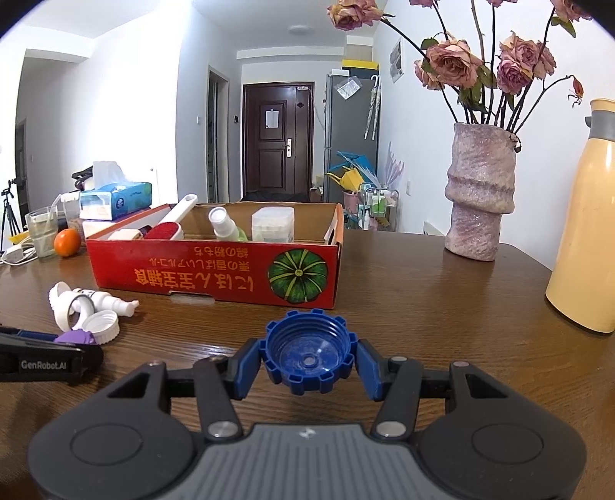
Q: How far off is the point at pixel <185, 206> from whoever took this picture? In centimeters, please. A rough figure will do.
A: approx. 45 cm
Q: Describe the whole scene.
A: A gripper holds a blue cap above a dark wooden table in a white-walled room. On the table are a red cardboard box of items, a tissue box, an orange fruit, a stone-like vase of dusty pink flowers and a pale yellow jug. A dark door and a grey fridge are in the background.
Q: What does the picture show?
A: A black gripper holds a round blue cap over a dark wooden table with a red box, a vase of flowers and other household items on it.
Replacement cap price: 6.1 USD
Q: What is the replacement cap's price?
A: 6.1 USD
